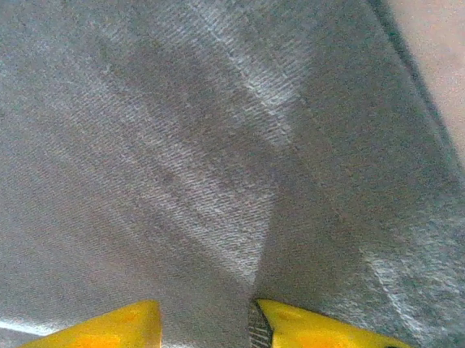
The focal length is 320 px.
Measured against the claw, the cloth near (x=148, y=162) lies left.
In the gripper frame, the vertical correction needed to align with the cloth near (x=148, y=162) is 0.04 m up.
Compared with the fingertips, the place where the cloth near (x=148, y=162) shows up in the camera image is higher.
